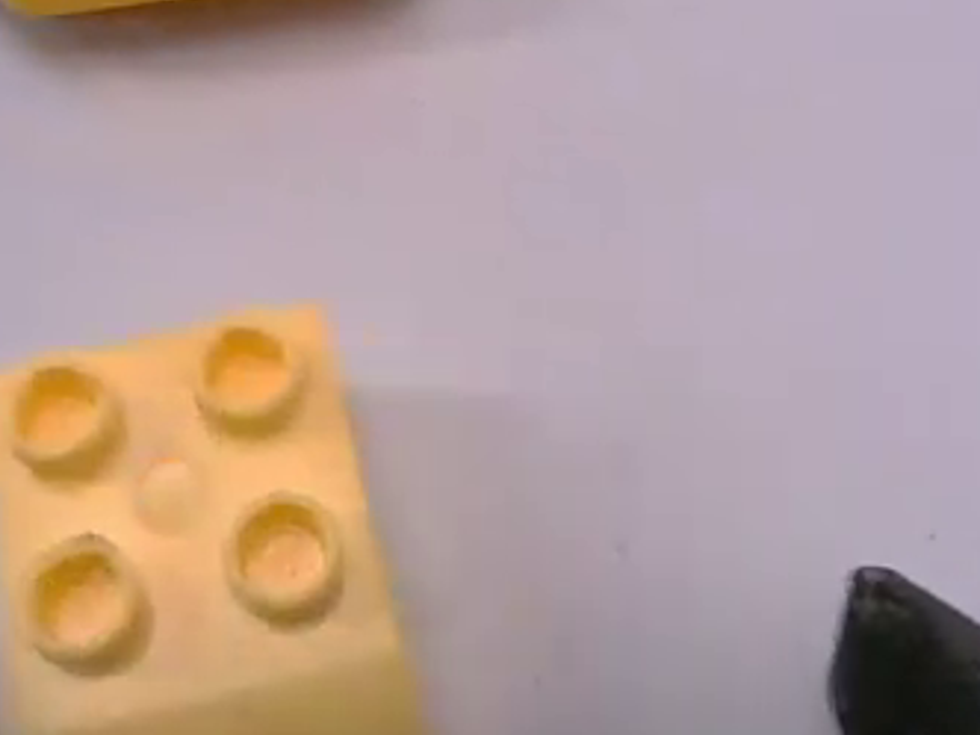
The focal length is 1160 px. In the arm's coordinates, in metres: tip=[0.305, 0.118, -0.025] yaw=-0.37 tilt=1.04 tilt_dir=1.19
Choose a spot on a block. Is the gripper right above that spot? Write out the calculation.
Block: pixel (193, 603)
Spot straight below the gripper: (374, 641)
Gap right in the image: about -0.014 m
Gap up in the image: about 0.002 m
Image right, in the arm's axes = (cos(yaw), sin(yaw)) = (cos(-0.37), sin(-0.37)) = (0.932, -0.362)
Image up, in the arm's axes = (-sin(yaw), cos(yaw)) = (0.362, 0.932)
Move = gap right * image right + gap up * image up = -0.014 * (0.932, -0.362) + 0.002 * (0.362, 0.932) = (-0.012, 0.007) m
Goal = tip + move = (0.305, 0.118) + (-0.012, 0.007) = (0.293, 0.125) m
Distance to move = sqrt((-0.012)^2 + 0.007^2) = 0.014 m
Lined up (within 0.02 m)? 0.014 < 0.02, so yes
